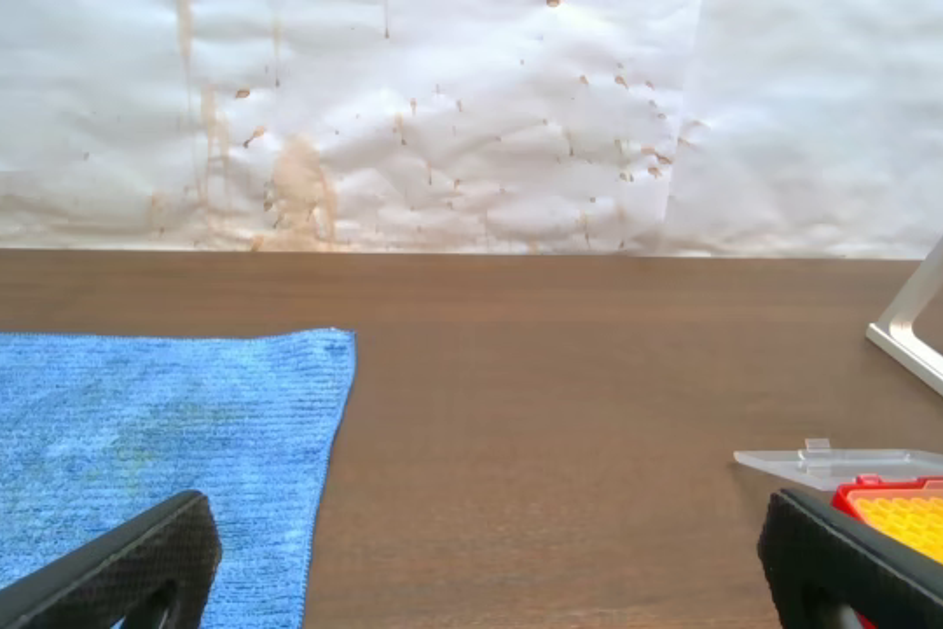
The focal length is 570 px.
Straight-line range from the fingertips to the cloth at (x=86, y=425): 0.346 meters.
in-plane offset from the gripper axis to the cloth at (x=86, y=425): 0.252 meters left, 0.140 meters down.
